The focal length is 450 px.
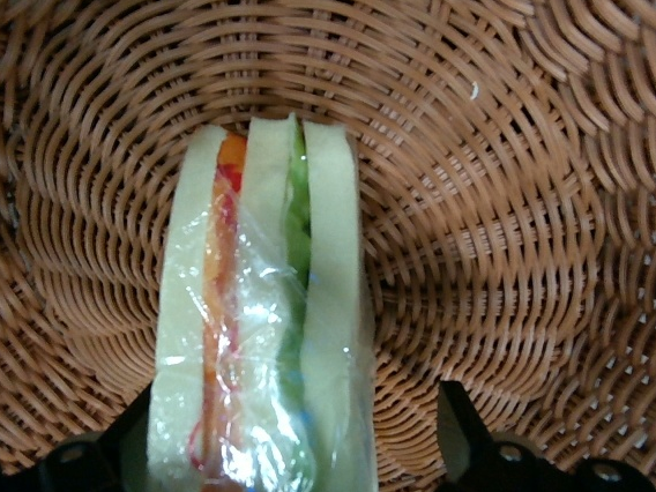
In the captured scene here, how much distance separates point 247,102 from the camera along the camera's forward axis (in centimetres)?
14.1

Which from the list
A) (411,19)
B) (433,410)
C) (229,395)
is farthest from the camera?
(433,410)

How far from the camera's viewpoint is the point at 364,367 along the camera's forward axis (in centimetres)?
11.8

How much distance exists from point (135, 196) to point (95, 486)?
98 millimetres

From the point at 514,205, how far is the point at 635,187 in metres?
0.033

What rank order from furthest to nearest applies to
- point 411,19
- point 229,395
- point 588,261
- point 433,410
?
point 433,410, point 588,261, point 411,19, point 229,395

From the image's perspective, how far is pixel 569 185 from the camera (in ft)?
0.437

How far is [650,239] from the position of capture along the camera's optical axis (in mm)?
125

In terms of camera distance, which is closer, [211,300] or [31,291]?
[211,300]

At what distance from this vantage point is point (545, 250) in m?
0.143

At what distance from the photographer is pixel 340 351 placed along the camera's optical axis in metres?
0.105

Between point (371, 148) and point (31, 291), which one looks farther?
point (31, 291)

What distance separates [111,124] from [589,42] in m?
0.144

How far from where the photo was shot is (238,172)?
0.116 meters

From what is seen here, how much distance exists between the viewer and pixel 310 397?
0.101 metres

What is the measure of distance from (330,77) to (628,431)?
14.8cm

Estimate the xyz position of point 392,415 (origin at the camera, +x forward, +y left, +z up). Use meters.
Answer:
(0.183, -0.026, -0.069)

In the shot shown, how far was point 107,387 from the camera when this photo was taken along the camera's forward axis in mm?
204

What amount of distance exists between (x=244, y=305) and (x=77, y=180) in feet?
0.325

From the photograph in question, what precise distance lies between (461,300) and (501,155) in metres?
0.051

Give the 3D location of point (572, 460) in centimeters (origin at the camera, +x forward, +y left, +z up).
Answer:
(15.7, -8.8, -7.7)

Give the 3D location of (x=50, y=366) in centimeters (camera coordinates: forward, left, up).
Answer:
(19.8, 12.0, -5.2)

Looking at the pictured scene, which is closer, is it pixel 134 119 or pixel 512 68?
pixel 512 68
